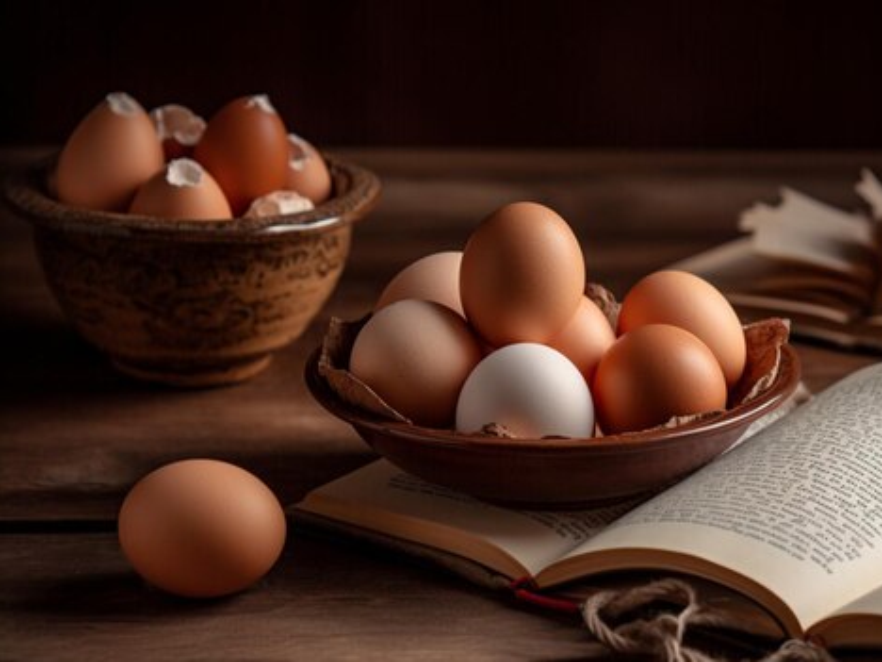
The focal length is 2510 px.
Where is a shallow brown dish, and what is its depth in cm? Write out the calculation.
Location: (570, 457)
Opposite edges: (385, 457), (792, 393)
Apparent size = sqrt((792 - 385)**2 + (457 - 393)**2) = 412 px
Actual size ~ 14.4 cm
Distance = focal length * actual size / apparent size = 2510 * 14.4 / 412 = 87.7 cm
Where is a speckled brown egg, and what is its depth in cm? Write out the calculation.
Location: (521, 276)
Opposite edges: (507, 344), (536, 204)
Apparent size = sqrt((536 - 507)**2 + (344 - 204)**2) = 143 px
Actual size ~ 5.1 cm
Distance = focal length * actual size / apparent size = 2510 * 5.1 / 143 = 89.5 cm
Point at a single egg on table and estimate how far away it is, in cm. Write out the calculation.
Location: (200, 529)
Opposite edges: (117, 525), (283, 532)
Apparent size = sqrt((283 - 117)**2 + (532 - 525)**2) = 166 px
Actual size ~ 5.6 cm
Distance = focal length * actual size / apparent size = 2510 * 5.6 / 166 = 84.7 cm
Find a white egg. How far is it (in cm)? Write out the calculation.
Location: (526, 395)
Opposite edges: (462, 389), (590, 400)
Apparent size = sqrt((590 - 462)**2 + (400 - 389)**2) = 128 px
Actual size ~ 4.5 cm
Distance = focal length * actual size / apparent size = 2510 * 4.5 / 128 = 88.2 cm
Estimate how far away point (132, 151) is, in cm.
105.6
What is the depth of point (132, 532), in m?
0.850
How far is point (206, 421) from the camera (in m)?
1.051
